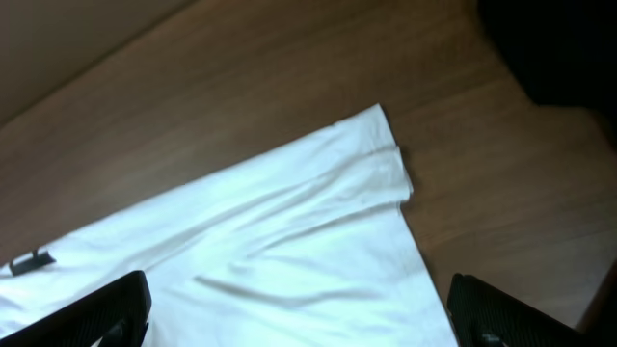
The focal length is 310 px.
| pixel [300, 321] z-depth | 0.367 metres. |
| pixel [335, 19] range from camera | 0.352 metres. |
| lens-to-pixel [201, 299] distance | 0.399 metres. |
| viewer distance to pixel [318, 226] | 0.360 metres. |
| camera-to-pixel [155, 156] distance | 0.414 metres. |
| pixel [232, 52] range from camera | 0.384 metres. |
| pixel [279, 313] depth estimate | 0.373 metres. |
